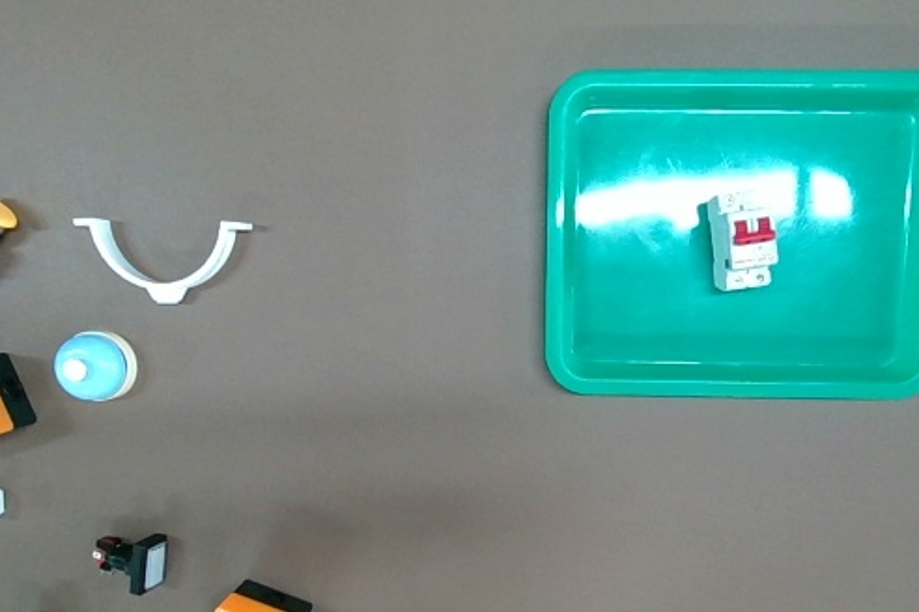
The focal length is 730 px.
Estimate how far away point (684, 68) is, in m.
0.598
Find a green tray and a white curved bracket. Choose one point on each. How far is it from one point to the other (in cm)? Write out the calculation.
Green tray: at (850, 155), depth ≈ 60.3 cm
White curved bracket: at (165, 292), depth ≈ 63.1 cm
Gap in the image plane ≈ 59.9 cm
Depth gap = 63.1 - 60.3 = 2.8 cm
Straight-line distance = √(gap in the image plane² + depth gap²) = √(59.9² + 2.8²) = 60.0 cm
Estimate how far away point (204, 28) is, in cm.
61.0
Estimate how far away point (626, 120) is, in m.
0.607
